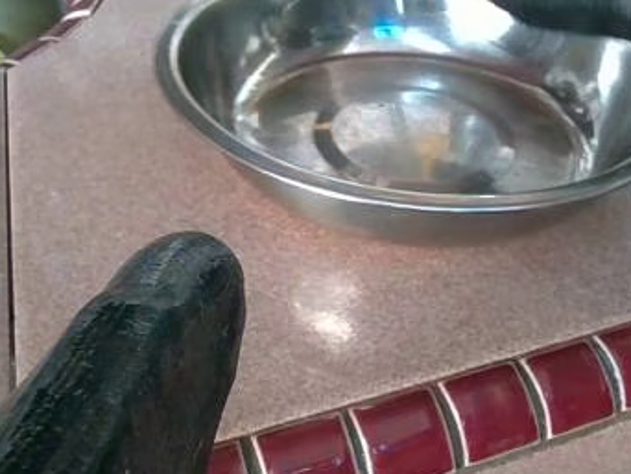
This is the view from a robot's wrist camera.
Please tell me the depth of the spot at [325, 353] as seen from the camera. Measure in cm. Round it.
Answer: Approximately 16 centimeters.
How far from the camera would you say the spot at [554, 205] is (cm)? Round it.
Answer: Roughly 15 centimeters from the viewpoint.
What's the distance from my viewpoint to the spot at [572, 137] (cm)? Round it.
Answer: About 22 centimeters.
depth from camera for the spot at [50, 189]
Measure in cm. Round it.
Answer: 20 centimeters.
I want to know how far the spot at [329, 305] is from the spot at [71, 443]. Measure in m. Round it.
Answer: They're about 0.11 meters apart.
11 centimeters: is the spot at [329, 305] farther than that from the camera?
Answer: yes
